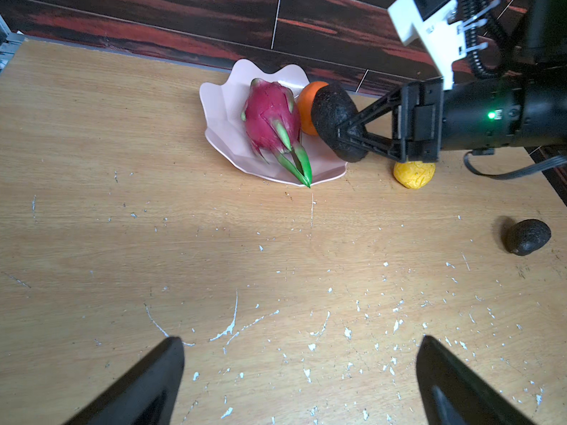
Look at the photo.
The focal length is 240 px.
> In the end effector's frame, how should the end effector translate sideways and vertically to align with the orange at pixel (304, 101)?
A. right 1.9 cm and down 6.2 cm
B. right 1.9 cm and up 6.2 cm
B
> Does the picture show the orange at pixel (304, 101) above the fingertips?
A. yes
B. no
A
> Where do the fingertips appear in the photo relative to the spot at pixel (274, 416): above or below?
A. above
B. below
A
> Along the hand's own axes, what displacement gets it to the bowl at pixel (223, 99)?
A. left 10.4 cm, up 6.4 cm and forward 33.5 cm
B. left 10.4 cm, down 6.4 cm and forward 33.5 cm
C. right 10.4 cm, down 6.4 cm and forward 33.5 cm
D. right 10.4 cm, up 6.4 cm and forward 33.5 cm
A
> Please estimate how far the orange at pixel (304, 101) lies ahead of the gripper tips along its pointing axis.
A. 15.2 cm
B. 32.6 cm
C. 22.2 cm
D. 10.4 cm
B
